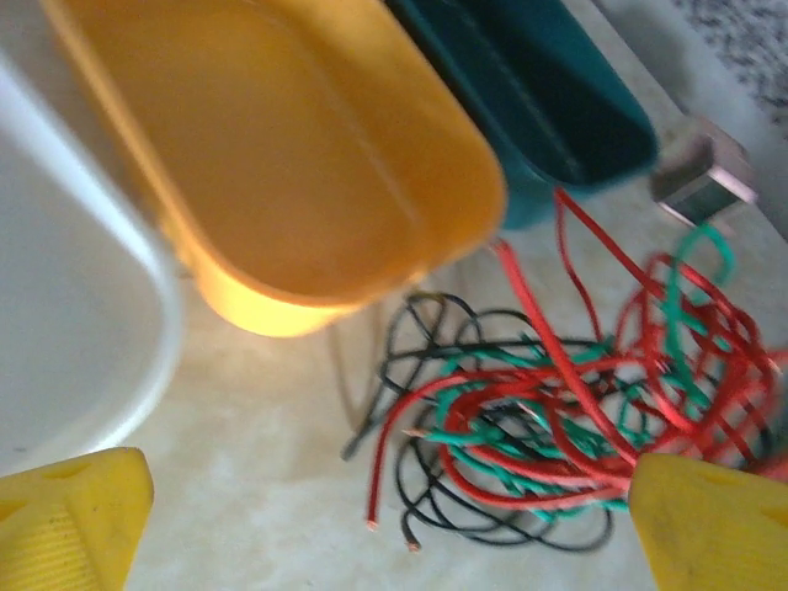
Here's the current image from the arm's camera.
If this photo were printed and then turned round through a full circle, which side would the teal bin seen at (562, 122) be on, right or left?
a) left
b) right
b
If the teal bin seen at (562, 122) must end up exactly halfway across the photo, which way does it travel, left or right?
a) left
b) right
a
